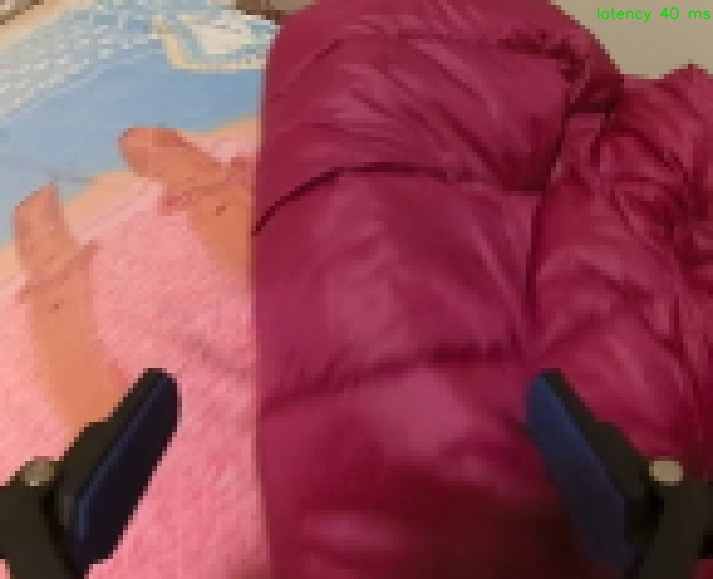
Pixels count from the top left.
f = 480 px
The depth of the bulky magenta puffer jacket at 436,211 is 15.1 centimetres.
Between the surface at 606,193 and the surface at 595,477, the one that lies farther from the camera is the surface at 606,193.
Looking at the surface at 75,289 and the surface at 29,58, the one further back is the surface at 29,58.
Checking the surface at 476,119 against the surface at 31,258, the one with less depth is the surface at 476,119.
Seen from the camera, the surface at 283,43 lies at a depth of 20.5 centimetres.
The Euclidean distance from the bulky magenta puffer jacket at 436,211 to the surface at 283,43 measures 12.3 centimetres.
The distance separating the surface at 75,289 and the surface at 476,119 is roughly 22.6 centimetres.
